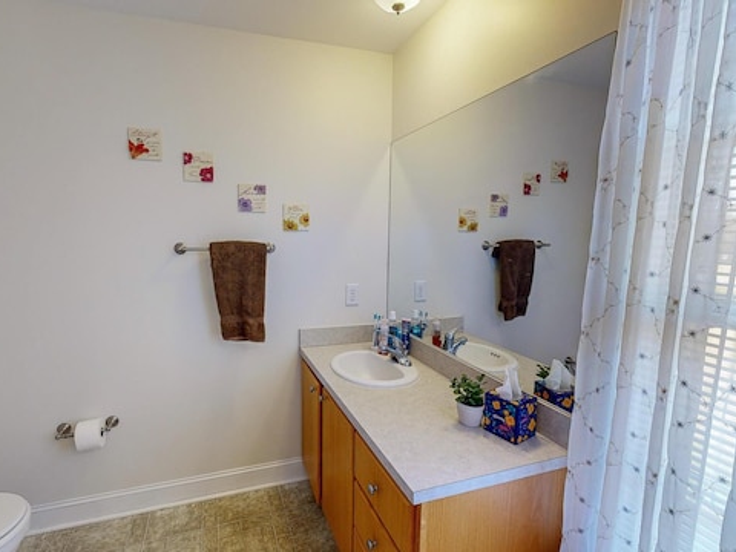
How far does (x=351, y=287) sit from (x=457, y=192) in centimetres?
78

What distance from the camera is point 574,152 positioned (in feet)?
3.96

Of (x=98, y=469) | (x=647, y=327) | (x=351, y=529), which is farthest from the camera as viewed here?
(x=98, y=469)

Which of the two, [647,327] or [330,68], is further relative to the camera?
[330,68]

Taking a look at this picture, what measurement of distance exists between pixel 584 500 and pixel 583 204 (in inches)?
32.3

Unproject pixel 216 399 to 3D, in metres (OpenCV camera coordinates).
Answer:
(-0.84, 0.68, 1.91)

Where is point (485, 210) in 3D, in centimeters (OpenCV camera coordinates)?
(48, -27, 162)

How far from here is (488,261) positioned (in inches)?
64.5

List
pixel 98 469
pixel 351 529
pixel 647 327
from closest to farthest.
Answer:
pixel 647 327 → pixel 351 529 → pixel 98 469

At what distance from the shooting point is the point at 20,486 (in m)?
1.58

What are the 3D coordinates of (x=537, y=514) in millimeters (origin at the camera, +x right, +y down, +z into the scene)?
(487, 706, 1159)

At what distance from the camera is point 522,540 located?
1.15 metres

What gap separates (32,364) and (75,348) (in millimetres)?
191

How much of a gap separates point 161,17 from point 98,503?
243 centimetres

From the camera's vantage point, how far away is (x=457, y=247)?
6.00ft

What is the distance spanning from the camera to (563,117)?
126 centimetres

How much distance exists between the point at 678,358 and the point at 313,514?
1.76 meters

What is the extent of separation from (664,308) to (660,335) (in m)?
0.06

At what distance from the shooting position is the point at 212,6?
1569 mm

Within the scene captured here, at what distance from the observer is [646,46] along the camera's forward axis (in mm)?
926

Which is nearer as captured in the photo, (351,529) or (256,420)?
(351,529)

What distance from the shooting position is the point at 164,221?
171cm

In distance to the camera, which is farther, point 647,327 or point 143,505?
point 143,505
